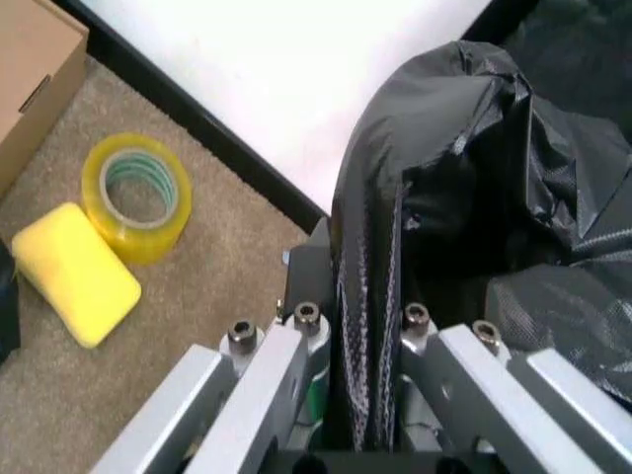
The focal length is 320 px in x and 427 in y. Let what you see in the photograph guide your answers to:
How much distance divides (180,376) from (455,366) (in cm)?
6.2

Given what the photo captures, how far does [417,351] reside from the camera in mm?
85

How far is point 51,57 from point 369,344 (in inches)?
17.92

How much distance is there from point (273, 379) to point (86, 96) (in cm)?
49.9

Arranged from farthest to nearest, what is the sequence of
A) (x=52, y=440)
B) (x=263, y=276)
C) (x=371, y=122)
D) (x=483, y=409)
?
(x=263, y=276) > (x=52, y=440) > (x=371, y=122) > (x=483, y=409)

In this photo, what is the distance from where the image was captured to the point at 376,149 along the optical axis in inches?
4.38

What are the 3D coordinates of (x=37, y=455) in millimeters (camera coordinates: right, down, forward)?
(-253, 148, 290)

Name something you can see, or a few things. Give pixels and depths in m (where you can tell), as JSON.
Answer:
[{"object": "white wall", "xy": [266, 69], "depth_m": 0.418}, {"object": "cardboard box", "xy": [30, 75], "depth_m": 0.343}, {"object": "garbage bag", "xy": [474, 188]}, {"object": "yellow sponge", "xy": [74, 273], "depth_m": 0.330}, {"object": "carpeted floor", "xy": [206, 276], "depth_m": 0.443}]

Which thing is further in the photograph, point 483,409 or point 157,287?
point 157,287

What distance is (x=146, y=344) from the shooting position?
371 mm

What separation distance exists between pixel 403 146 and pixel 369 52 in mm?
306

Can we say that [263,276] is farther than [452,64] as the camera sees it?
Yes

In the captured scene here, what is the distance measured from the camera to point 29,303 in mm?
322

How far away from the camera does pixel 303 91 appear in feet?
1.392

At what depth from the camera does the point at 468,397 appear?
0.068 m

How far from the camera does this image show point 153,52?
0.438 metres

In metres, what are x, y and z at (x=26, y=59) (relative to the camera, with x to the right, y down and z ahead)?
(-0.314, -0.147, 0.346)

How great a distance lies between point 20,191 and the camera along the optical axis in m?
0.350
